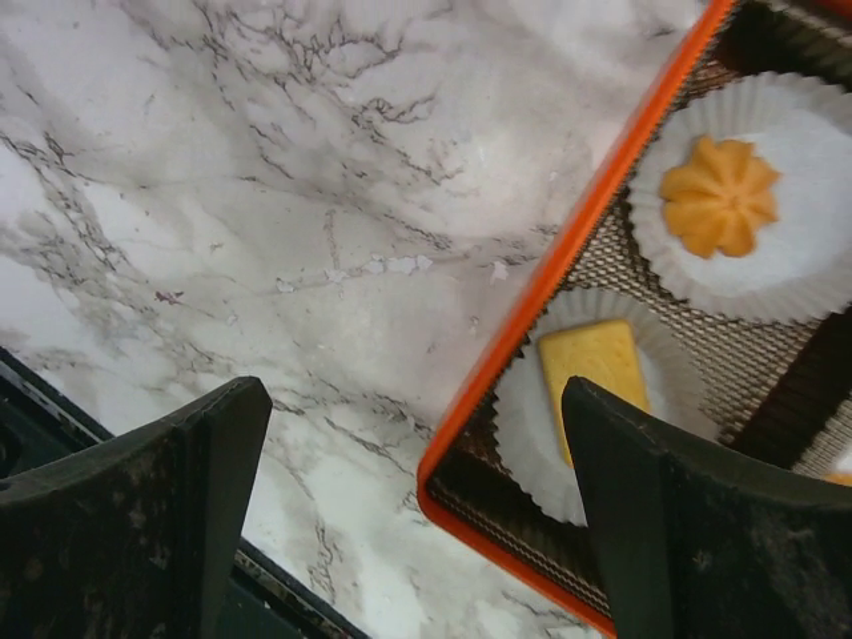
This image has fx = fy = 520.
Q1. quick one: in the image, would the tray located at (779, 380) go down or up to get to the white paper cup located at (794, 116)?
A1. Up.

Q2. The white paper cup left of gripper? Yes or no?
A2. No.

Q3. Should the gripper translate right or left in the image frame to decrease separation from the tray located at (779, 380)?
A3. Right.

